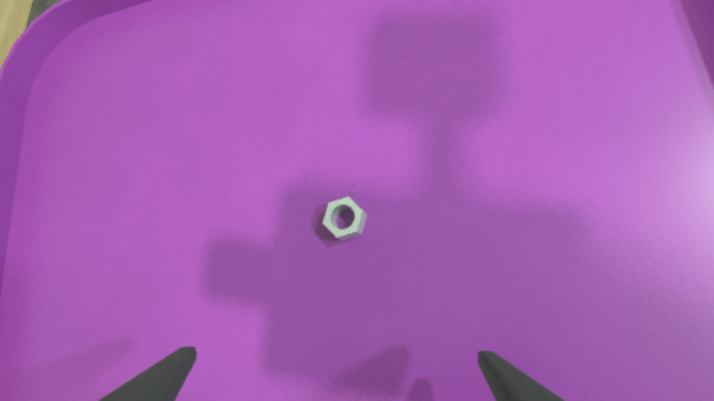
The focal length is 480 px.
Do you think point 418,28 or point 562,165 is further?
point 418,28

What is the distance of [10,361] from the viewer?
19.5 cm

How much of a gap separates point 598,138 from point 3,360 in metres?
0.244

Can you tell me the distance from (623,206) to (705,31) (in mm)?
64

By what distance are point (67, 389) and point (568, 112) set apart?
0.692 feet

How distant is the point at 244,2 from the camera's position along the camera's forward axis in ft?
0.690

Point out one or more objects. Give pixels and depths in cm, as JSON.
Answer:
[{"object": "tray", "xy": [472, 152], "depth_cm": 16.6}, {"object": "nut", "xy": [334, 215], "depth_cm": 17.0}]

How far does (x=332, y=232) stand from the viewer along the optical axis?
165 mm

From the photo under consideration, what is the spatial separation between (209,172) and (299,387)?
0.090 meters

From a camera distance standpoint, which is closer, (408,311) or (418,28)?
(408,311)

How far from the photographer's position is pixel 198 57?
209 mm

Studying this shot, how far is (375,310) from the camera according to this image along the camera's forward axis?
0.161 meters

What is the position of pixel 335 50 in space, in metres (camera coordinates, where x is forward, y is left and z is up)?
(0.191, 0.009, 0.061)

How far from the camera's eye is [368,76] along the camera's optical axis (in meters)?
0.184

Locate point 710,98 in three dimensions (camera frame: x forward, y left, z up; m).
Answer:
(0.151, -0.109, 0.032)

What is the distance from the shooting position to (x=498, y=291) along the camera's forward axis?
0.153 metres

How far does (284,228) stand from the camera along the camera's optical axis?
6.99 inches
